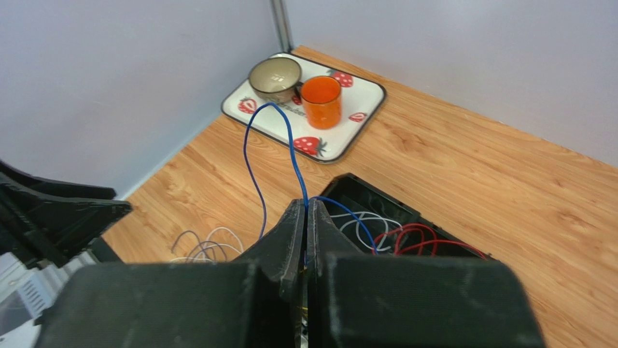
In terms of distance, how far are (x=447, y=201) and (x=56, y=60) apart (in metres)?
0.736

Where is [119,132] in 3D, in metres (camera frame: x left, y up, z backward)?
(0.398, 0.087, -0.664)

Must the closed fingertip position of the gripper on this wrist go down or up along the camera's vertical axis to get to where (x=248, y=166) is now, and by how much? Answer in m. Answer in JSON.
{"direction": "up", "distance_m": 0.030}

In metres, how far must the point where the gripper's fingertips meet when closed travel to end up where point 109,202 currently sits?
0.280

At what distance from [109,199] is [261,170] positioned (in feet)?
1.188

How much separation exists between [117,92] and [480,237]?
74.2 cm

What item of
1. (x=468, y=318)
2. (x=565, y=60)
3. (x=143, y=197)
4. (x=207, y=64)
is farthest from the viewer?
(x=207, y=64)

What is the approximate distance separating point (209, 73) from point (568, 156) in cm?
80.1

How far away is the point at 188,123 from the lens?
79.3cm

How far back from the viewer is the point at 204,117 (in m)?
0.816

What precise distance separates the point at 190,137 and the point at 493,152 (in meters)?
0.693

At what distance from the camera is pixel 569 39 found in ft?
1.577

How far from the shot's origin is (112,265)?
1.36 inches

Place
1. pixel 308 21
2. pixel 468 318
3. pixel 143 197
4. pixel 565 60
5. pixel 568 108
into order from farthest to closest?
pixel 308 21 → pixel 143 197 → pixel 568 108 → pixel 565 60 → pixel 468 318

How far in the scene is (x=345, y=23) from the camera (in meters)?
0.744

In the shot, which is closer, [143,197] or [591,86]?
[591,86]

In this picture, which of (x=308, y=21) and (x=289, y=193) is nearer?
(x=289, y=193)

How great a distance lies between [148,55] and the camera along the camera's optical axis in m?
0.640

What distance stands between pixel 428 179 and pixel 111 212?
53.3 centimetres

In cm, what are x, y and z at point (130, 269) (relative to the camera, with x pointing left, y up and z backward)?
(1.9, -1.1, -3.4)

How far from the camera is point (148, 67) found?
0.651 metres

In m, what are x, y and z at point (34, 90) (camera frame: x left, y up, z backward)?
(0.456, 0.138, -0.520)

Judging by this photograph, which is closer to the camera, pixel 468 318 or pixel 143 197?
pixel 468 318

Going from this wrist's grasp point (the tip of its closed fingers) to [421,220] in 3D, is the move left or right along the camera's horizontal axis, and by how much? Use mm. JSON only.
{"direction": "right", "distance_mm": 183}

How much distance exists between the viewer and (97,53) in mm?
565

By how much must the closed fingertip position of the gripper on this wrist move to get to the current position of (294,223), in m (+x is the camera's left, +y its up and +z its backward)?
(0.003, -0.001, 0.038)

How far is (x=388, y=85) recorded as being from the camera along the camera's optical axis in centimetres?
76.8
